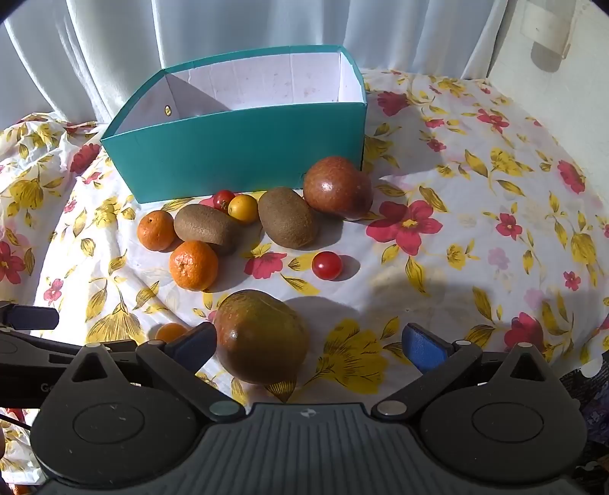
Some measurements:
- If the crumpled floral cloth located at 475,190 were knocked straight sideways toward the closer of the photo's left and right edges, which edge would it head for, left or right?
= right
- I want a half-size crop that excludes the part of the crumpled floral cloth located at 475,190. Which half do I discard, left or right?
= right
